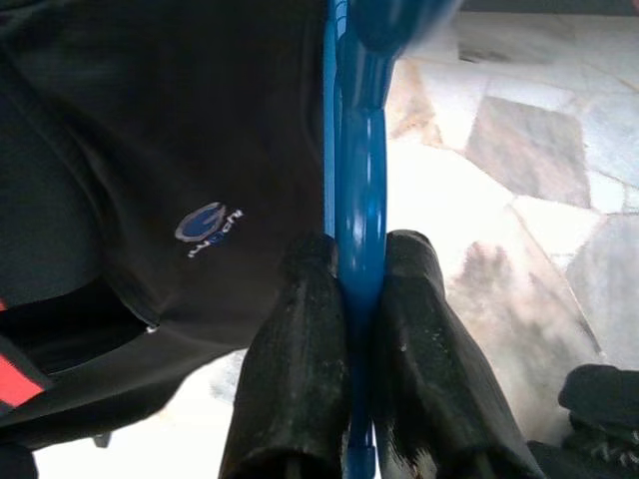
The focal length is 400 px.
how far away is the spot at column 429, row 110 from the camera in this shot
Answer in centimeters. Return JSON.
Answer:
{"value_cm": 96.0}
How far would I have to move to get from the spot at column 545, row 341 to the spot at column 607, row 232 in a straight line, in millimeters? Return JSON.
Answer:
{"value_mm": 285}
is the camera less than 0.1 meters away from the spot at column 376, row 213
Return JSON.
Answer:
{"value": true}
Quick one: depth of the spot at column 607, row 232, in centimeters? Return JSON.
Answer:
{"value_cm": 82.9}
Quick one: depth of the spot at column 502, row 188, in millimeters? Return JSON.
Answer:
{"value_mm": 877}
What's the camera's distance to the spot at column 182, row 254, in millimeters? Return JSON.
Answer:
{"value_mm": 272}
